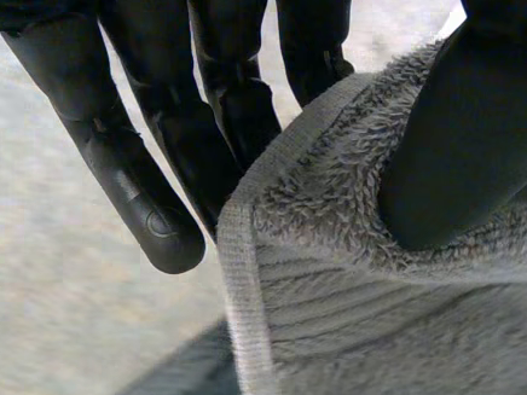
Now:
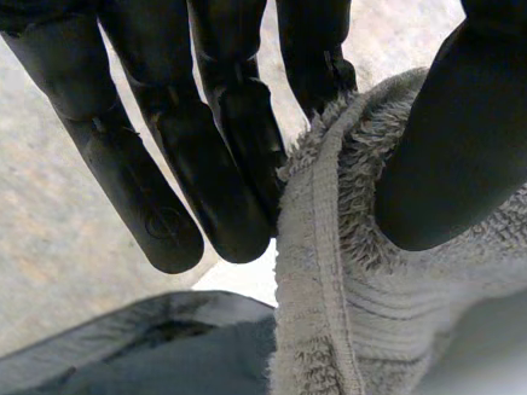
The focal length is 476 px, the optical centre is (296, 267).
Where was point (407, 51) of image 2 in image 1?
[418, 10]
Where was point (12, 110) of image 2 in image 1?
[74, 174]
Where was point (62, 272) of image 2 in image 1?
[149, 307]
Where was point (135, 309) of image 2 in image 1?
[224, 326]
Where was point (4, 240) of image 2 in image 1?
[95, 291]
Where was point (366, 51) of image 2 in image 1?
[377, 23]
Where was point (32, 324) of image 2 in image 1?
[135, 359]
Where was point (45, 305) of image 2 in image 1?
[142, 339]
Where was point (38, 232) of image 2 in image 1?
[121, 276]
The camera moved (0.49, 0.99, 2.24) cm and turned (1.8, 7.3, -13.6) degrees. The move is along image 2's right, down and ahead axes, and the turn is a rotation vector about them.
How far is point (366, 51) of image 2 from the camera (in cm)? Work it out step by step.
Match in image 1: (377, 23)
Lens distortion: small
Without the rotation = (377, 23) rotated by (-1.8, -7.3, 13.6) degrees = (367, 64)
Parallax in y = 64 − 51 = 13 px
Pixels from centre = 64 − 267 = -203 px
Depth = (focal length × move down − pixels from centre × move ahead) / parallax = (476 × 0.99 − (-203) × 2.24) / 13 = (471.24 − (-454.72)) / 13 = 925.96 / 13 = 71.2 cm
